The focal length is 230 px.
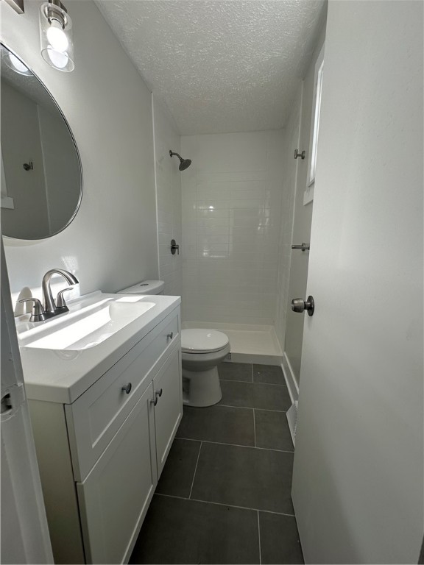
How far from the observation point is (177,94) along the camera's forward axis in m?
1.92

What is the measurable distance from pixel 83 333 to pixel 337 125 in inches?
44.1

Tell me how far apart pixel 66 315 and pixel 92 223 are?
546 millimetres

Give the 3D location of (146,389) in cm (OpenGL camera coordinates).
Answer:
(-25, -41, -87)

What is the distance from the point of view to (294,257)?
1.90 m

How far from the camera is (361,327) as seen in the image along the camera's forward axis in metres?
0.46

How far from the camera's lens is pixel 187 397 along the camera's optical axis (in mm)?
1690

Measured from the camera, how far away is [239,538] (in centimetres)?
93

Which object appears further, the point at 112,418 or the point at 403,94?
the point at 112,418

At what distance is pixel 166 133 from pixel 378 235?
2439 millimetres

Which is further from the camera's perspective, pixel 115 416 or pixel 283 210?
pixel 283 210

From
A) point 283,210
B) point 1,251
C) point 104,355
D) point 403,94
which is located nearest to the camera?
point 1,251

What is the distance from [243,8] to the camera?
3.91 ft

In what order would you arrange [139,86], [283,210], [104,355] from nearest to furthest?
[104,355] → [139,86] → [283,210]

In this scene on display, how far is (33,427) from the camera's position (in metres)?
0.51

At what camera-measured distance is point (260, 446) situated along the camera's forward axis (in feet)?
4.39

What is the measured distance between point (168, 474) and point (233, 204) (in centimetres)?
253

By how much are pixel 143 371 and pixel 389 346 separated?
757 mm

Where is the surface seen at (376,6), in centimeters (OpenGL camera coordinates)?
(30, 50, -42)

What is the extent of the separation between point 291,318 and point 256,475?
1.12 meters

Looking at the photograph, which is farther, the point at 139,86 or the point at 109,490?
the point at 139,86

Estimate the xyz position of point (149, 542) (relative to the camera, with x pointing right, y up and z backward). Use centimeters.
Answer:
(-25, -103, -91)

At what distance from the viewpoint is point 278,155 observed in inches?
101
